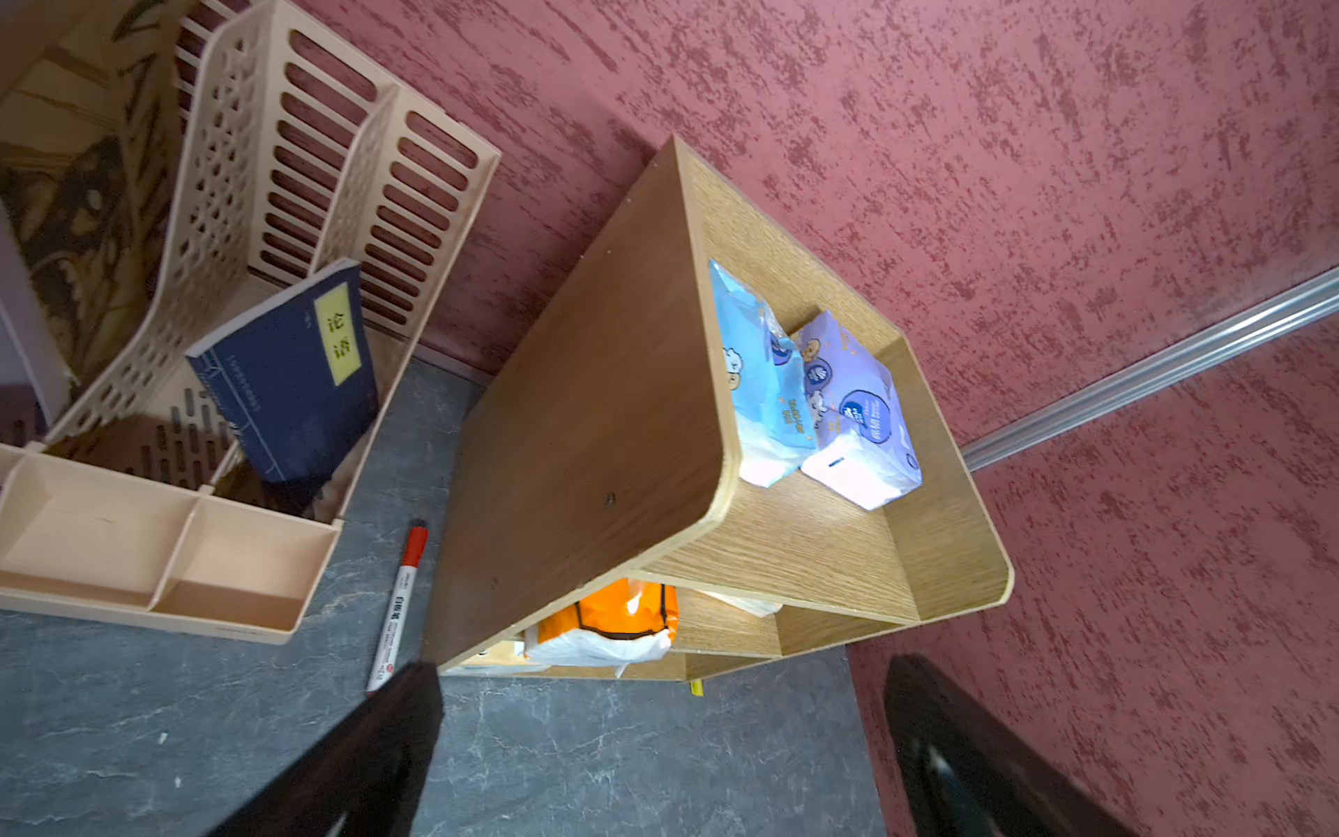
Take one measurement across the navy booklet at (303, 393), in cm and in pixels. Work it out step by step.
Physical size ≈ 13.0 cm
Edge pixels: (234, 434), (370, 355)
Size in pixels = √((370 - 234)² + (434 - 355)²) = 157 px
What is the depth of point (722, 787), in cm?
57.3
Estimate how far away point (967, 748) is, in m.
0.071
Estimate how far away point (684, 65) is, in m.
0.382
